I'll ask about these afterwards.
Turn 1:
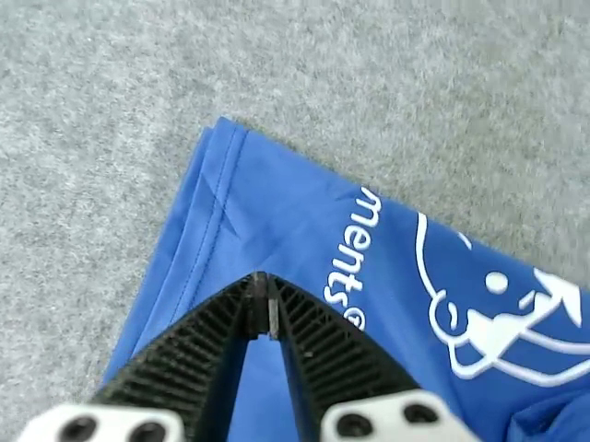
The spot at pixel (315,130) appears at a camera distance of 22.4 centimetres.
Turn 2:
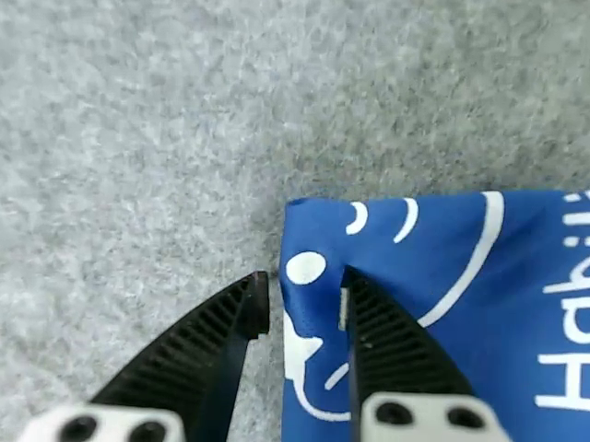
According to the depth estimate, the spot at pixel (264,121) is 11.3 centimetres from the camera.
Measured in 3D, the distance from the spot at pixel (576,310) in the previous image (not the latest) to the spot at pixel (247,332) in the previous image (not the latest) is 18.6 centimetres.
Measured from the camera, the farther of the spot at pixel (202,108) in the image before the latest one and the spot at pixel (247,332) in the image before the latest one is the spot at pixel (202,108) in the image before the latest one.
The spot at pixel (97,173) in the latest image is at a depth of 11.7 centimetres.
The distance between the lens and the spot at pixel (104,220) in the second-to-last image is 21.8 centimetres.
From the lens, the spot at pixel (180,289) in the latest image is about 12.9 centimetres away.
